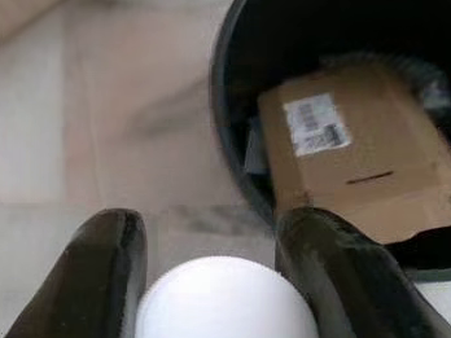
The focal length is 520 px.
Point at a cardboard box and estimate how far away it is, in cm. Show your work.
Pixel: (362, 144)
Opposite edges: (272, 173), (446, 140)
Span in the image = √((446 − 272)² + (173 − 140)²) = 177 px
Actual span ≈ 15.8 cm
Distance from the camera = focal length × actual span / span in the image = 520 × 15.8 / 177 = 46.4 cm
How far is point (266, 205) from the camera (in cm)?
40.3
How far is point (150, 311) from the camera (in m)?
0.077
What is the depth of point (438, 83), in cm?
54.0
